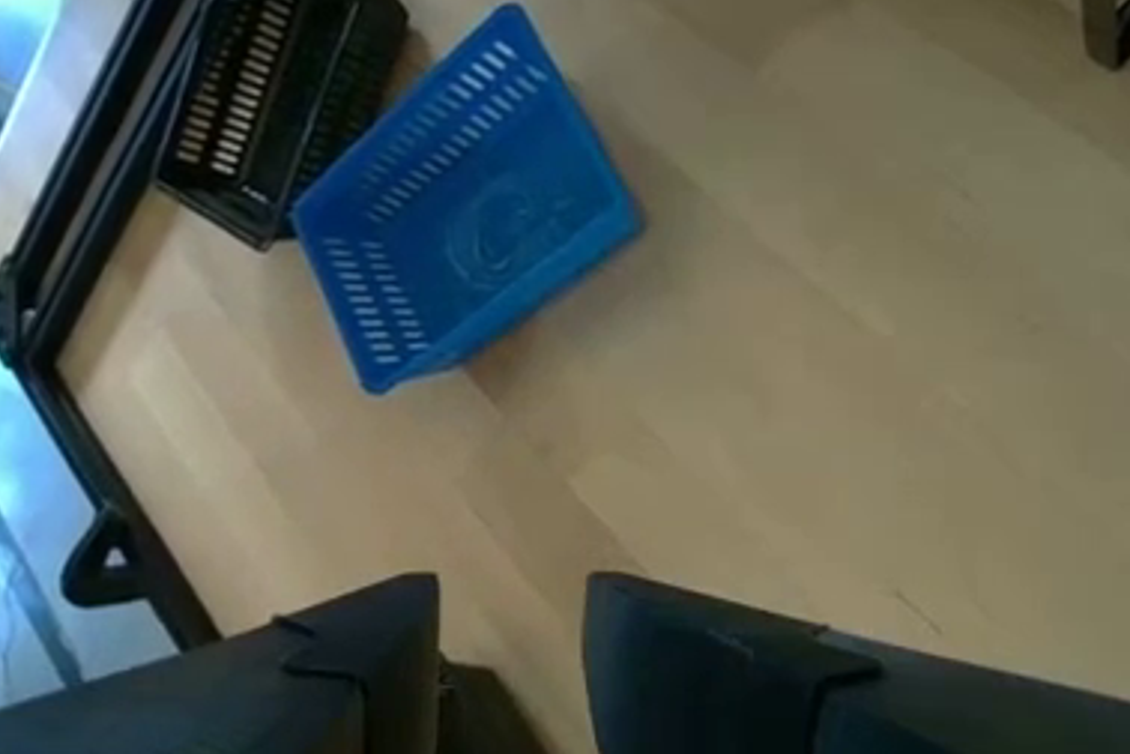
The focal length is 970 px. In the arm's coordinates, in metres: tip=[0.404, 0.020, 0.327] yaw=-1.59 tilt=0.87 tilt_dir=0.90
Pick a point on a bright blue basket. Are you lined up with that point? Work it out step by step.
Bright blue basket: at (467, 207)
Going straight down, the gripper lands at: (1076, 594)
Error right in the image ≈ -0.249 m
Error up in the image ≈ 0.197 m
Image right, in the arm's axes = (cos(yaw), sin(yaw)) = (cos(-1.59), sin(-1.59)) = (-0.019, -1.000)
Image up, in the arm's axes = (-sin(yaw), cos(yaw)) = (1.000, -0.019)
Move = error right × image right + error up × image up = -0.249 × (-0.019, -1.000) + 0.197 × (1.000, -0.019) = (0.202, 0.245) m
Target = tip + move = (0.404, 0.020) + (0.202, 0.245) = (0.606, 0.265) m
Length of the move = √(0.202² + 0.245²) = 0.318 m
Lined up (within 0.02 m)? 0.318 ≥ 0.02, so no
